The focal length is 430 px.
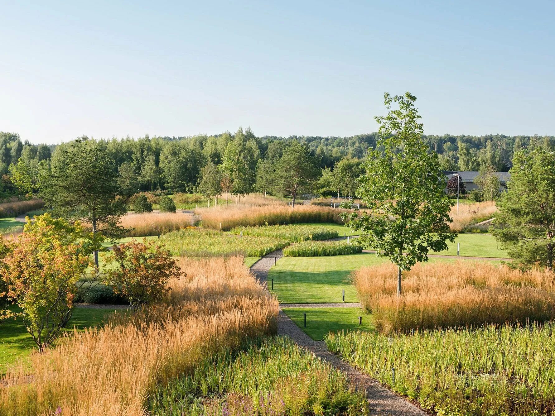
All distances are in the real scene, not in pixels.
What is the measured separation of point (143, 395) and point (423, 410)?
4.44 meters

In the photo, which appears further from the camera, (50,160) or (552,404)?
(50,160)

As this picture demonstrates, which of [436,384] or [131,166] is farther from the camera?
[131,166]

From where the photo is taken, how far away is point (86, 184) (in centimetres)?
1735

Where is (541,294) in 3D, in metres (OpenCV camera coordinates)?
(7.61, 2.49, 12.53)

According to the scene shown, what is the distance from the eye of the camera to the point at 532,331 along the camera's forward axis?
1015 centimetres

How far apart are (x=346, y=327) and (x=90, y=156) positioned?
1252cm

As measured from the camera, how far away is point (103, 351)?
777cm

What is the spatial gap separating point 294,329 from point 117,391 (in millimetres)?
5699

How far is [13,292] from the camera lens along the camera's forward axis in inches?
355

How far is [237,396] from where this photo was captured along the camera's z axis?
22.4 feet

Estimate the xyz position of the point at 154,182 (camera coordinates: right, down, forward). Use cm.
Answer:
(-1818, -372, 6316)

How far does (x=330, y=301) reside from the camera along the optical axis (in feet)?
46.0

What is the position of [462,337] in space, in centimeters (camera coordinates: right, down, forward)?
(389, 273, 909)

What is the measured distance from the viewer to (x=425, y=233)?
13.0 m

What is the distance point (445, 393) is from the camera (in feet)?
23.1

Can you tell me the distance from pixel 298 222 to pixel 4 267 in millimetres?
24255

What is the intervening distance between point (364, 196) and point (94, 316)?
28.2ft

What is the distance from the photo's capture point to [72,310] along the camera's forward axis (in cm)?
1146

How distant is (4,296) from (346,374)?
436 inches

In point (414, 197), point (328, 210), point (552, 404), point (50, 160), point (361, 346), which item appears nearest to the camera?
point (552, 404)

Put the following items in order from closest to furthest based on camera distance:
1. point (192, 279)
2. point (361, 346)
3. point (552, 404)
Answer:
1. point (552, 404)
2. point (361, 346)
3. point (192, 279)

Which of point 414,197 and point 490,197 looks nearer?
point 414,197
